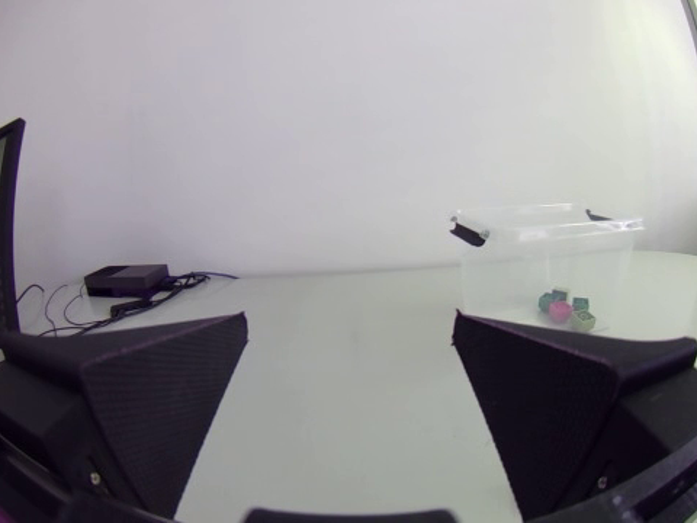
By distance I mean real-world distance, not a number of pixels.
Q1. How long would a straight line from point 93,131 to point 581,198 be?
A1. About 145.5 cm

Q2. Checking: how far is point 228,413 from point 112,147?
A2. About 84.7 cm

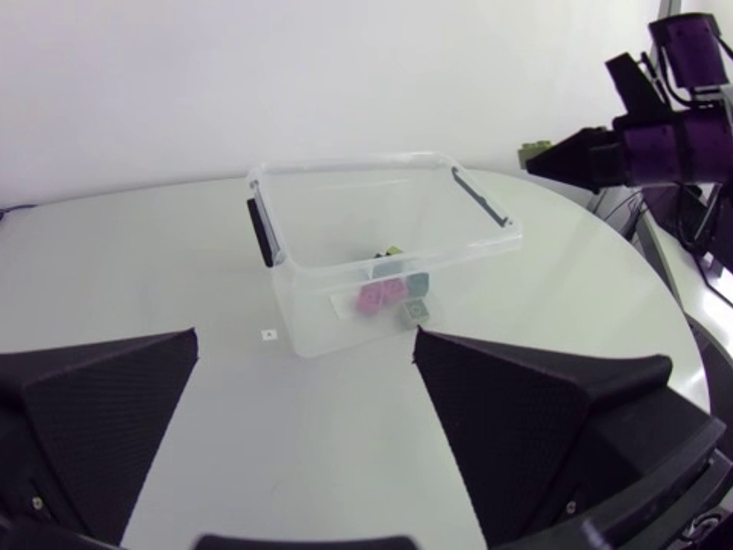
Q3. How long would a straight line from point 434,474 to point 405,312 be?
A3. About 19.5 cm

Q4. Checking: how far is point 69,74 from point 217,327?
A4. About 51.0 cm

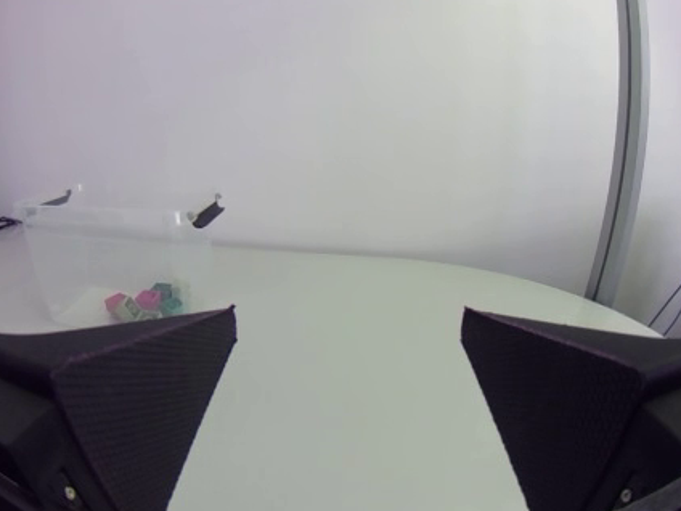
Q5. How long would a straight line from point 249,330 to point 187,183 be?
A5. About 45.1 cm

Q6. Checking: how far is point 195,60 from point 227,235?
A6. About 40.9 cm

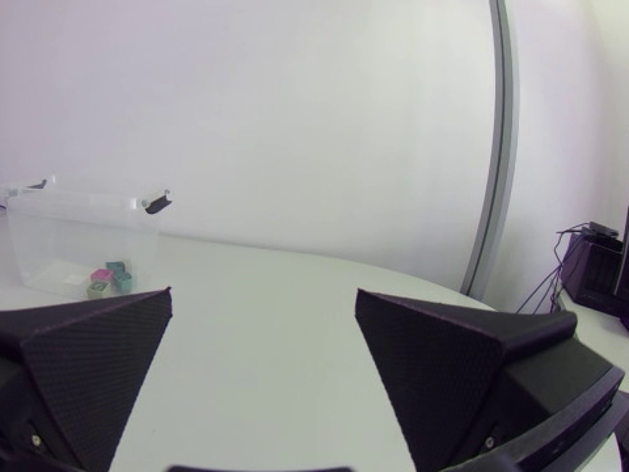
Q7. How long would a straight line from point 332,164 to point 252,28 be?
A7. About 43.7 cm

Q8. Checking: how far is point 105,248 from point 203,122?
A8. About 47.8 cm

